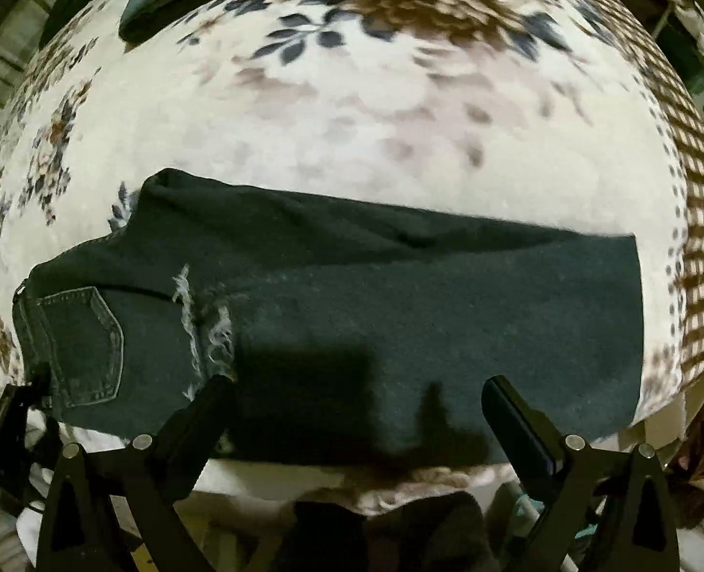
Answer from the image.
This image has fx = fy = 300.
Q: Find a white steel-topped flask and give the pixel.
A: This image doesn't seem to have a white steel-topped flask in it.
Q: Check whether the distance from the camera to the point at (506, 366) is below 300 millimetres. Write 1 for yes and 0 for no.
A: 1
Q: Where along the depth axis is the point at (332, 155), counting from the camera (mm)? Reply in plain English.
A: I'd estimate 196 millimetres.
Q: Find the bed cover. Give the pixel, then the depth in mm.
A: (359, 124), 193 millimetres
